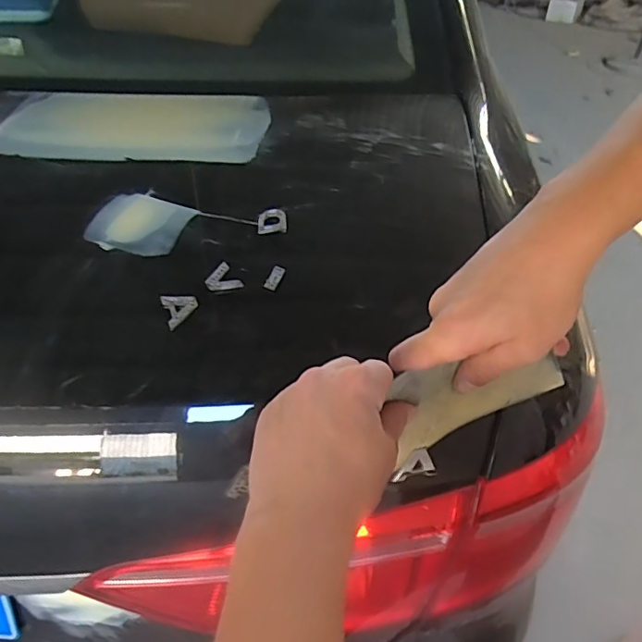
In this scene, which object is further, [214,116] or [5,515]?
[214,116]

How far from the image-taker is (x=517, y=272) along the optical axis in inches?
10.76

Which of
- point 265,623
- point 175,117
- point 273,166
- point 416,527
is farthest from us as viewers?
point 175,117

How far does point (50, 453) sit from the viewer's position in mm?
411

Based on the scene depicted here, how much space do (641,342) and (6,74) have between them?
186.2 cm

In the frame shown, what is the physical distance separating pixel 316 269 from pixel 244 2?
560mm

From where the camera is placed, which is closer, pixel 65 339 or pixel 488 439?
pixel 65 339

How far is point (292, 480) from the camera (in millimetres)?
232

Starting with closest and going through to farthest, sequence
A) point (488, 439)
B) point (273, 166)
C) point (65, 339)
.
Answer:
point (65, 339) → point (488, 439) → point (273, 166)

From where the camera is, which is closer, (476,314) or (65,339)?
(476,314)

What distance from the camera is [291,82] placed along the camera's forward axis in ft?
1.95

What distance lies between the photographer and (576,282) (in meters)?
0.28

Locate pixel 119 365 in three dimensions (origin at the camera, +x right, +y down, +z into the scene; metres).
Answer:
(-0.131, 0.029, 0.336)

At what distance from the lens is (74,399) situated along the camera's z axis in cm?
32.0

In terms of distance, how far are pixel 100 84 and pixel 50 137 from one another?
0.11 m

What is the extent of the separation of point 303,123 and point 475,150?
0.18m

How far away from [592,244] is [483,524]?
0.23 meters

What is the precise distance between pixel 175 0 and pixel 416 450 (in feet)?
2.55

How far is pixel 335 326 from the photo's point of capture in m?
0.37

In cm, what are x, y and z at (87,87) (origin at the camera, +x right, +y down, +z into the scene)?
(-25.7, -25.7, 56.9)

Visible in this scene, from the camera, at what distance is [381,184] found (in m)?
0.49

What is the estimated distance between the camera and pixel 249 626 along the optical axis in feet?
0.61

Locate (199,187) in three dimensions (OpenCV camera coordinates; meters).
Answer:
(-0.107, -0.117, 0.454)
